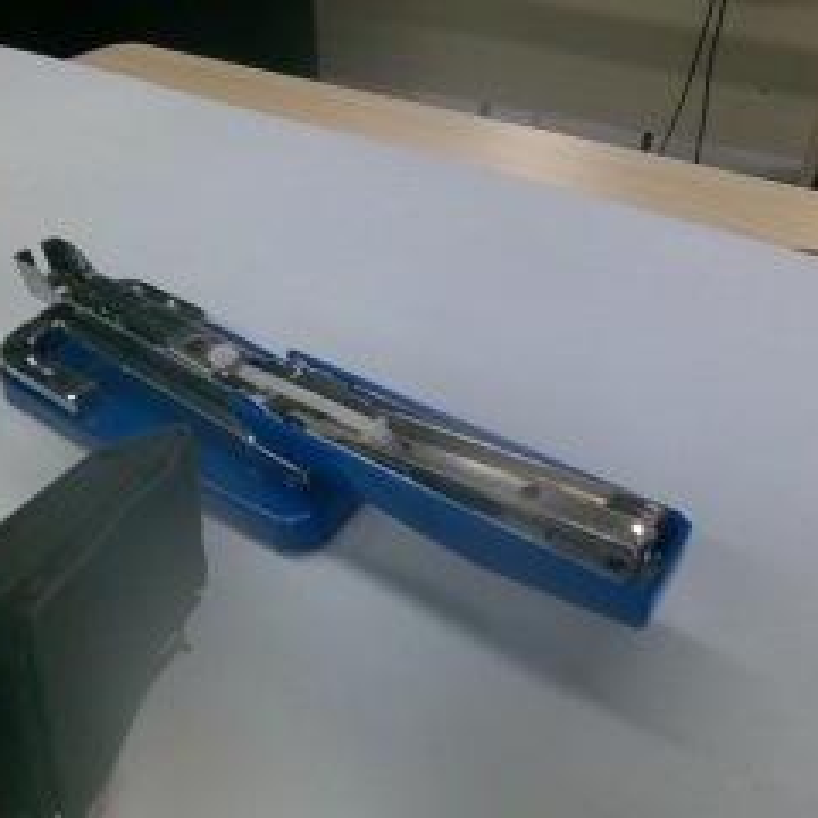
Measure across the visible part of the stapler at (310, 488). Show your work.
Physical size ~ 4.7 cm
Opposite edges: (284, 549), (359, 378)
Size in pixels = sqrt((359 - 284)**2 + (549 - 378)**2) = 187 px
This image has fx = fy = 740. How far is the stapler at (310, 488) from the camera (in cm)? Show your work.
Depth = focal length * physical size / size in pixels = 740 * 4.7 / 187 = 18.6 cm
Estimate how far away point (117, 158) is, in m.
0.368
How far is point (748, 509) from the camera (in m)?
0.198
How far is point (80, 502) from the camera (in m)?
0.072
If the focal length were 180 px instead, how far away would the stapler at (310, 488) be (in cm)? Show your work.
Depth = focal length * physical size / size in pixels = 180 * 4.7 / 187 = 4.5 cm
